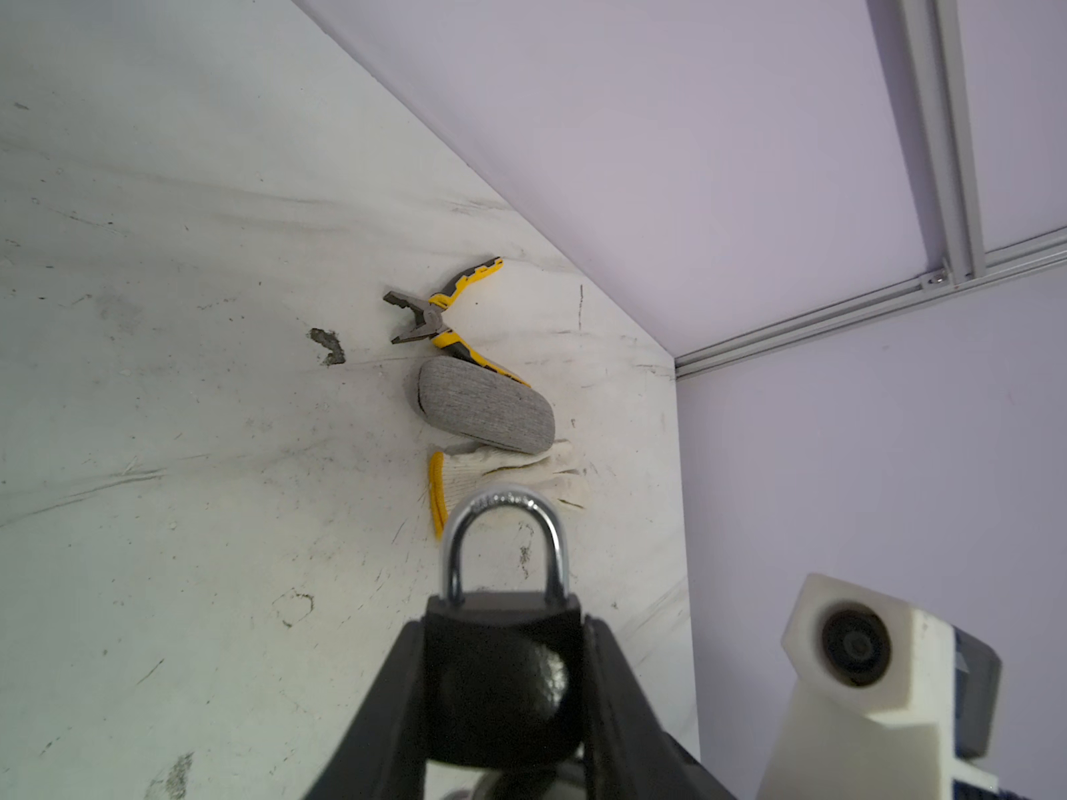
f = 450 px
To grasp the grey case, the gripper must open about 59 millimetres.
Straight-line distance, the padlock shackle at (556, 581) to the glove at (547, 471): 369 millimetres.
